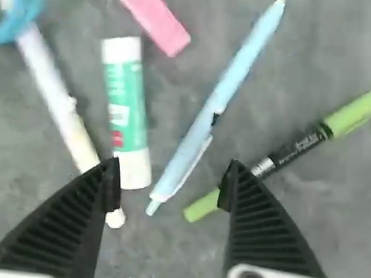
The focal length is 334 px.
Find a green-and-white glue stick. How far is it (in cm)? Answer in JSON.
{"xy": [125, 109], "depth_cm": 18.2}
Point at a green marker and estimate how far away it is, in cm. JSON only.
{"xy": [292, 155], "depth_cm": 20.4}
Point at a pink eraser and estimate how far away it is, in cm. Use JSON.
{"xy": [142, 2], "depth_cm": 18.2}
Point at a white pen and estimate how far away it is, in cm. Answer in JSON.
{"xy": [58, 97], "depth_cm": 18.7}
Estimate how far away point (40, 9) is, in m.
0.182
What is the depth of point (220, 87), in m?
0.197
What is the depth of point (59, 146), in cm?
19.5
